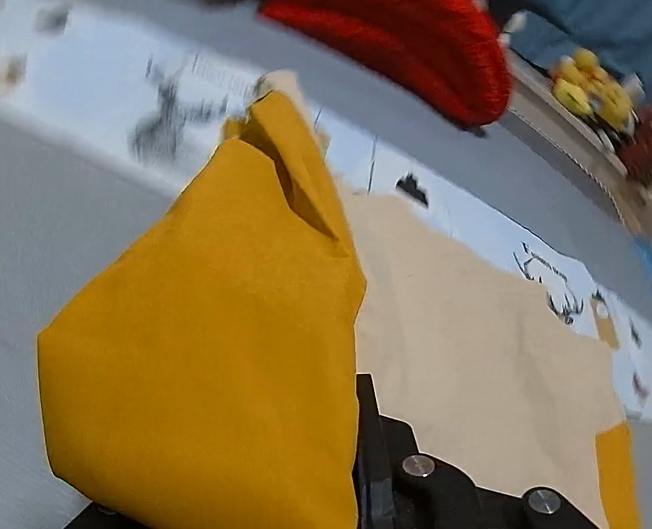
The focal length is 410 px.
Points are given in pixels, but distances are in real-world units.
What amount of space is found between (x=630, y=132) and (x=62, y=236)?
182.7 cm

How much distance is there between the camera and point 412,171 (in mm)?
618

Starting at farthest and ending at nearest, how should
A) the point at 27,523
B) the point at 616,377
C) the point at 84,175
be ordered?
the point at 616,377 → the point at 84,175 → the point at 27,523

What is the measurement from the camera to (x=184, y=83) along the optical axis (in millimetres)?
488

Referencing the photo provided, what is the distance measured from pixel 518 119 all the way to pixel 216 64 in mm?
1089

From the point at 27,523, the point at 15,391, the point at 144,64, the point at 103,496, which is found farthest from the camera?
the point at 144,64

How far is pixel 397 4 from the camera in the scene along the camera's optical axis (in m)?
0.67

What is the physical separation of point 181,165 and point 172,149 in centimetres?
2.7

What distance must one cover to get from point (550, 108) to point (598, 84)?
11.23 inches

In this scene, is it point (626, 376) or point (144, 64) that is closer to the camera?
point (144, 64)

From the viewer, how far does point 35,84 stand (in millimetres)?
362

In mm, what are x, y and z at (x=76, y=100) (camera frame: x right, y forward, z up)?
(-281, 378, 187)

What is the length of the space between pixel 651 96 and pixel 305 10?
1.98 meters

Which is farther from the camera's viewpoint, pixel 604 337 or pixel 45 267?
pixel 604 337

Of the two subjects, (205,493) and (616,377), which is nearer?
(205,493)

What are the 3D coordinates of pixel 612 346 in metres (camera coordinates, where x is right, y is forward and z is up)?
(0.526, 0.616, -0.148)

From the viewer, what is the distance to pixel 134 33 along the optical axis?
0.51 meters

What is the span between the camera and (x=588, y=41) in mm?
1550

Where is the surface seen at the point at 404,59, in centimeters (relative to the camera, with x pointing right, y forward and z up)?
(16.1, 77.0, 42.7)

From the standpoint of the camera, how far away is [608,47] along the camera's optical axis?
1540 millimetres

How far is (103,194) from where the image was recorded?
0.33 meters

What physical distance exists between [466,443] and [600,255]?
2.798ft

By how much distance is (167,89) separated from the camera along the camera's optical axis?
18.26 inches
